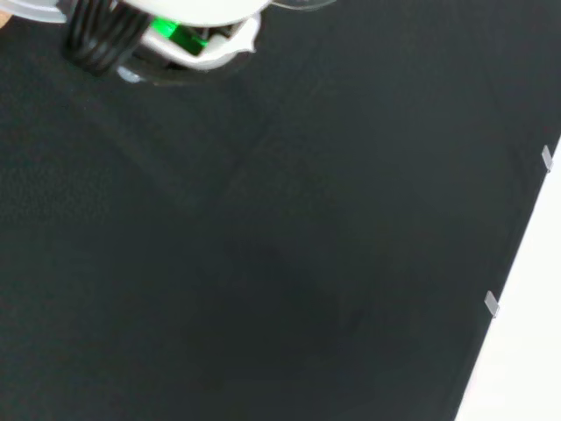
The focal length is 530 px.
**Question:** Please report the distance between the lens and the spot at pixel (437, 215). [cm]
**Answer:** 63.3 cm or so.

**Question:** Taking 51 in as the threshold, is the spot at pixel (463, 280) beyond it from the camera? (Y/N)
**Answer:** N.

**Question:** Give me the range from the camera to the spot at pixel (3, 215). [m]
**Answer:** The spot at pixel (3, 215) sits about 0.296 m away.

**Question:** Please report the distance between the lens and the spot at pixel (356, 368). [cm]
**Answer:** The spot at pixel (356, 368) sits about 54.4 cm away.

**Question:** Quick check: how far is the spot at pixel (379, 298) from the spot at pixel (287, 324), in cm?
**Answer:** Just about 13.8 cm.

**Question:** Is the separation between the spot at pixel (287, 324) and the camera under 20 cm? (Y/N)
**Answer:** N.

